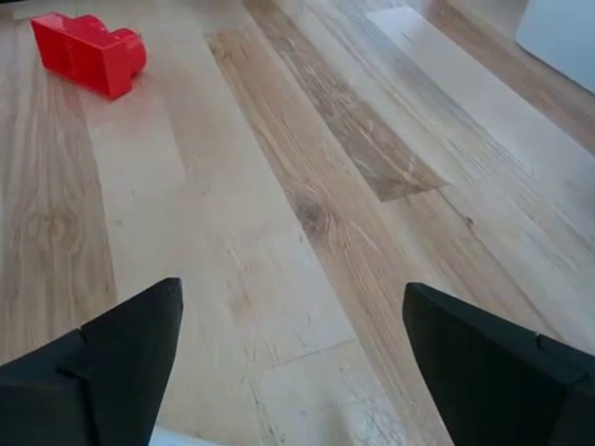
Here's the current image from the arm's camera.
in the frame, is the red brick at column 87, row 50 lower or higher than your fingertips In the frame, the red brick at column 87, row 50 appears higher than the fingertips.
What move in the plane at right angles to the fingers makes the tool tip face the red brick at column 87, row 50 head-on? Jog 0.109 m left and 0.069 m up.
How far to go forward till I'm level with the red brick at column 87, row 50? Approximately 0.160 m.
